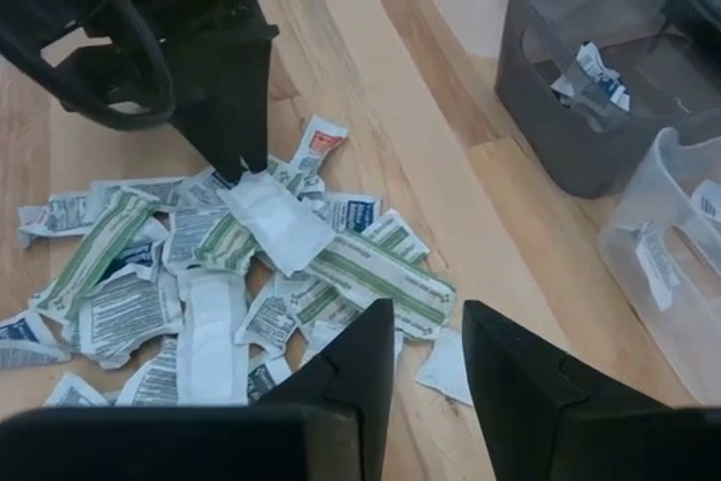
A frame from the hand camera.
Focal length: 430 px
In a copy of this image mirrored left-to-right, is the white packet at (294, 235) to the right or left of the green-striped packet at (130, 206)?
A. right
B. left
B.
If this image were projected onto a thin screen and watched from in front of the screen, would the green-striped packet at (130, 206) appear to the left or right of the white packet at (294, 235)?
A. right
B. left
B.
